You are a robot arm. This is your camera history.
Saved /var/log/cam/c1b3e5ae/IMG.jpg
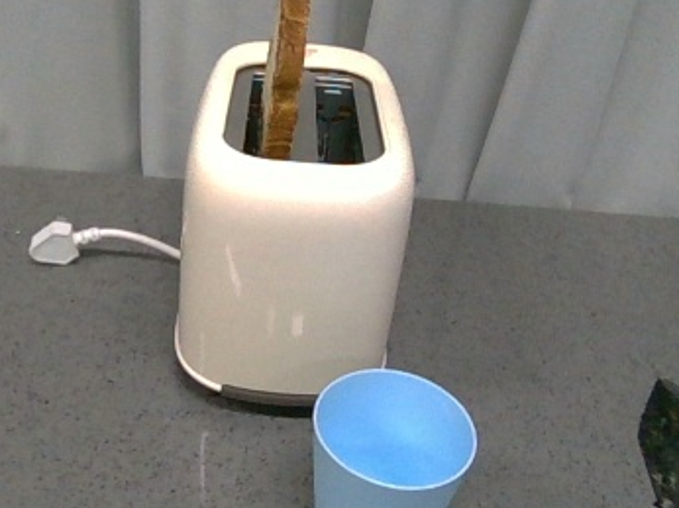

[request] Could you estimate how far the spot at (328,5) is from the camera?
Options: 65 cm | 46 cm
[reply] 65 cm
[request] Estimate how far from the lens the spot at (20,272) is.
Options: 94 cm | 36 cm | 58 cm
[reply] 58 cm
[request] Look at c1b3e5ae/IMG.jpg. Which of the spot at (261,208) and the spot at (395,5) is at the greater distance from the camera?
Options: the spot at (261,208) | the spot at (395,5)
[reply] the spot at (395,5)
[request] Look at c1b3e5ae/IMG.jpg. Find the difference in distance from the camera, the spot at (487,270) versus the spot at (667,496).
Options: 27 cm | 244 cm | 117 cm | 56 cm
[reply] 56 cm
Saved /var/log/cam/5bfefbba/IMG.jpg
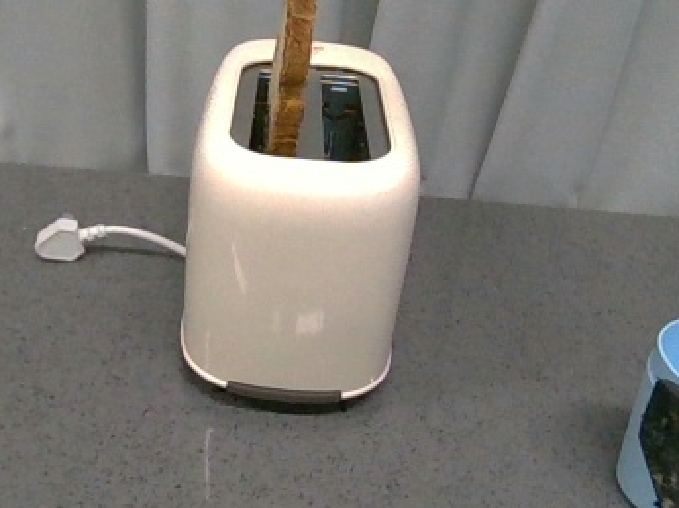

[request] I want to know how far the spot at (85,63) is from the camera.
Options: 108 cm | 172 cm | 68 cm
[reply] 68 cm
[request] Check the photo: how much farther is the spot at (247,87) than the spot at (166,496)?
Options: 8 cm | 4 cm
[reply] 8 cm
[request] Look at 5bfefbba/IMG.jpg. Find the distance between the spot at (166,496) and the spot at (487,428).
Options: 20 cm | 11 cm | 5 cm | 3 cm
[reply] 20 cm
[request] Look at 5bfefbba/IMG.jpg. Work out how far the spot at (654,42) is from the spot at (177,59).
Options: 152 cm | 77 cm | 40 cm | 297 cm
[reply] 40 cm
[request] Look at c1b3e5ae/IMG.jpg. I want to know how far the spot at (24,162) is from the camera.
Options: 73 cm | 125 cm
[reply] 73 cm
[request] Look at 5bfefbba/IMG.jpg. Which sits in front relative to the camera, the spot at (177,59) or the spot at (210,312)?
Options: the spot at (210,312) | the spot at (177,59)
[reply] the spot at (210,312)
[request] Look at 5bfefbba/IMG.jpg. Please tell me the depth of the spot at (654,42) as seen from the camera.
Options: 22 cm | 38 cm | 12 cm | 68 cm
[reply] 68 cm
